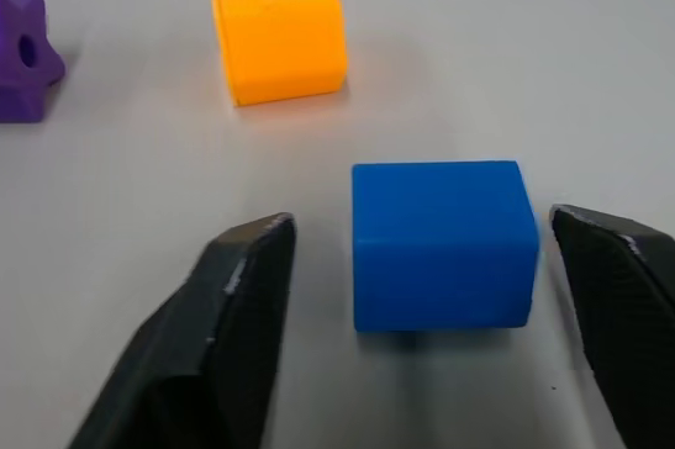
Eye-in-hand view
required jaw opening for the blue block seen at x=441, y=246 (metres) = 0.03
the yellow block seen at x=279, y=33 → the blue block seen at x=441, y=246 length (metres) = 0.08
